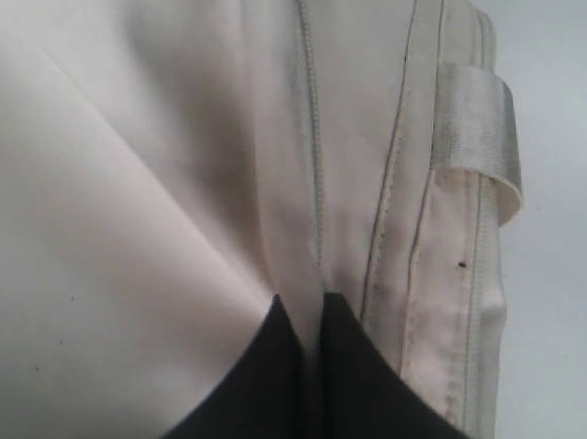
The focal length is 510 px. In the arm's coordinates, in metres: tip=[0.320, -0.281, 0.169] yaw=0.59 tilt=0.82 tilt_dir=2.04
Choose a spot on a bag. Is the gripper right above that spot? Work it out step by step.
Bag: at (130, 249)
Spot straight below the gripper: (263, 396)
Error right in the picture ≈ -0.065 m
Error up in the picture ≈ 0.056 m
Picture right, in the arm's axes = (cos(yaw), sin(yaw)) = (cos(0.59), sin(0.59)) = (0.831, 0.556)
Picture up, in the arm's axes = (-sin(yaw), cos(yaw)) = (-0.556, 0.831)
Move = error right · picture right + error up · picture up = -0.065 · (0.831, 0.556) + 0.056 · (-0.556, 0.831) = (-0.085, 0.010) m
Target = tip + move = (0.320, -0.281) + (-0.085, 0.010) = (0.235, -0.271) m
Length of the move = √((-0.085)² + 0.010²) = 0.086 m
Lined up (within 0.02 m)? 0.086 ≥ 0.02, so no
